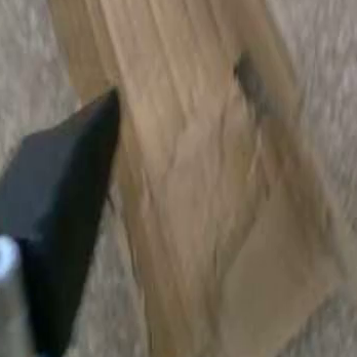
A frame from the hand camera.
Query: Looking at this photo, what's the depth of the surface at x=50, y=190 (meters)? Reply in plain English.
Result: Relative to the camera, the surface at x=50, y=190 sits at a depth of 0.099 m.
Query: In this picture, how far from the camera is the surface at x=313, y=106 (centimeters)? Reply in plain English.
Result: From where the picture was taken, the surface at x=313, y=106 is about 17.3 cm away.
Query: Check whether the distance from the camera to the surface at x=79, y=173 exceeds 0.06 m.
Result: Yep
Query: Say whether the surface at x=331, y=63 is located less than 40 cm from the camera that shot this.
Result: Yep
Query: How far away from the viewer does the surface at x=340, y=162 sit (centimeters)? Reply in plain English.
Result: Along the camera's viewing axis, the surface at x=340, y=162 is 17.0 cm out.
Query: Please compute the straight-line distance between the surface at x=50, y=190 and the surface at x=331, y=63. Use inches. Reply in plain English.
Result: The distance separating the surface at x=50, y=190 and the surface at x=331, y=63 is roughly 4.6 in.
